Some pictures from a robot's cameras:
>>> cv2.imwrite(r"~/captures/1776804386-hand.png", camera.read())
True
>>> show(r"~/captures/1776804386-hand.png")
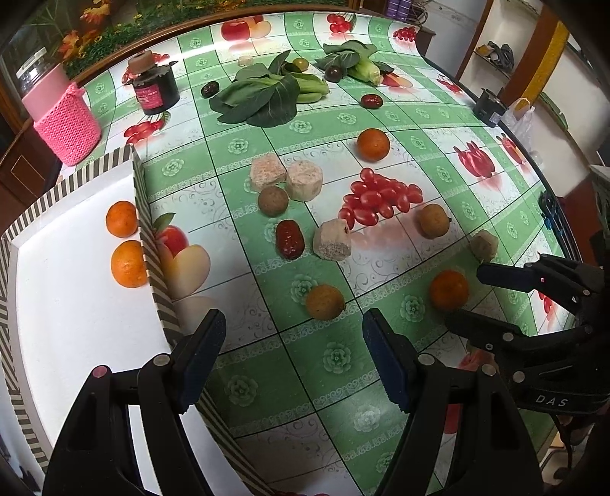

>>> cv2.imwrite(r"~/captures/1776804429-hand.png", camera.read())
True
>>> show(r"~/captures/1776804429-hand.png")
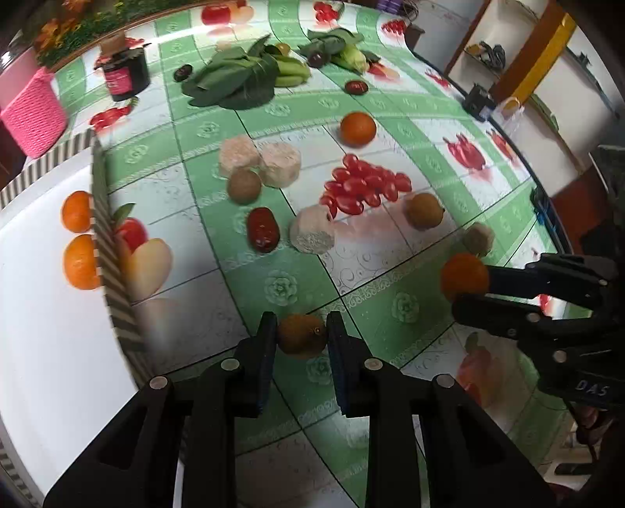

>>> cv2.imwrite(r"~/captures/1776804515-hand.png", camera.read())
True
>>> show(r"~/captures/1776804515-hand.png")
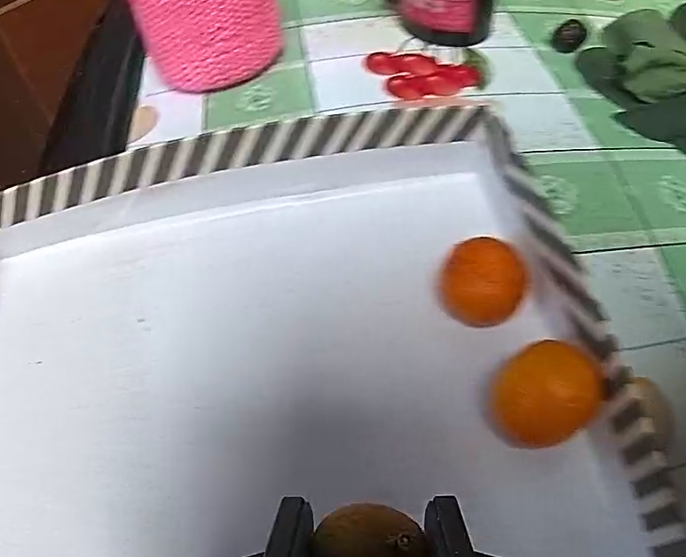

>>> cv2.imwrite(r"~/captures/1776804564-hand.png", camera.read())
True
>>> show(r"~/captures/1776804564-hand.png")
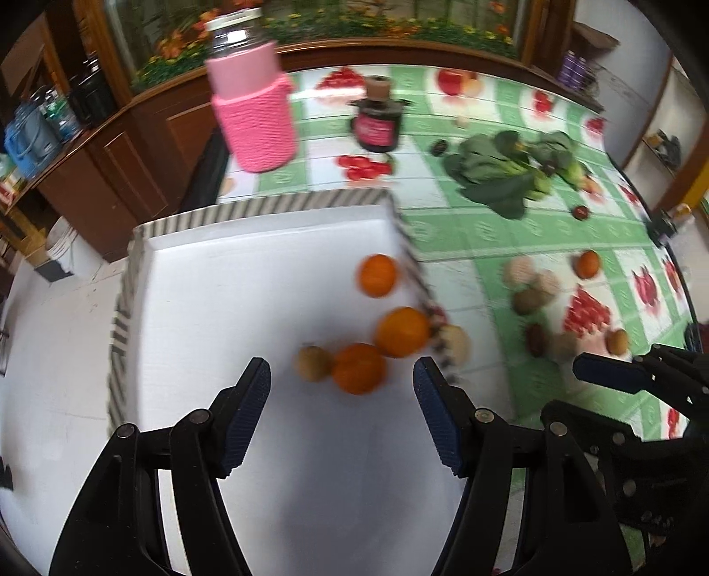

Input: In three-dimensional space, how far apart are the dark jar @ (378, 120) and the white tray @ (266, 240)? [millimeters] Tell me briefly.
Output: roughly 177 mm
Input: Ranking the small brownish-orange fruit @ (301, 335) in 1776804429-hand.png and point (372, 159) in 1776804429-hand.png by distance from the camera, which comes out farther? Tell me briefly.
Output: Looks like point (372, 159) in 1776804429-hand.png.
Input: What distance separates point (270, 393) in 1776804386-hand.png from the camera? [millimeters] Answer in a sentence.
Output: It's 132 mm away.
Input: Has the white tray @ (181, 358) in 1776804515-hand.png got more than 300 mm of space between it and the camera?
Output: no
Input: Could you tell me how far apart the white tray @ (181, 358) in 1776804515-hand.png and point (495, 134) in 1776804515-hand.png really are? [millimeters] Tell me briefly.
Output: Estimated: 148 mm.
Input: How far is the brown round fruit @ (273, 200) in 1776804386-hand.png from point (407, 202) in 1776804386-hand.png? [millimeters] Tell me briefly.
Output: approx 121 mm
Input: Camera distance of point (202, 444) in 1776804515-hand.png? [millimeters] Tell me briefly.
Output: Roughly 168 mm from the viewpoint.
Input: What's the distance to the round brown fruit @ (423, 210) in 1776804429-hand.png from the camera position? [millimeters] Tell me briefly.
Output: Maybe 158 mm.
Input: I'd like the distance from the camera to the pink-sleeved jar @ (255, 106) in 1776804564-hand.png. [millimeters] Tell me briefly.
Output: Depth: 204 mm.
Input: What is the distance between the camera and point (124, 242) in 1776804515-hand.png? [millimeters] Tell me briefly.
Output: 214 mm.
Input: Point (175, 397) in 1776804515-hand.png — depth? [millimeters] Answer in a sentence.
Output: It's 177 mm away.
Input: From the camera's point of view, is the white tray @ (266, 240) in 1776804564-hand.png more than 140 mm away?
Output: yes
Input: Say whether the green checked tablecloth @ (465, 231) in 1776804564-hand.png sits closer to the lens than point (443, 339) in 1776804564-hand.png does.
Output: no
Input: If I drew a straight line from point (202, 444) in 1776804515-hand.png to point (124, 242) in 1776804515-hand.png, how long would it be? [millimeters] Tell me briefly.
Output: Around 94 mm.
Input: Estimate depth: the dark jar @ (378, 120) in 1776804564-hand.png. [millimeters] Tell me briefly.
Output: About 252 mm.
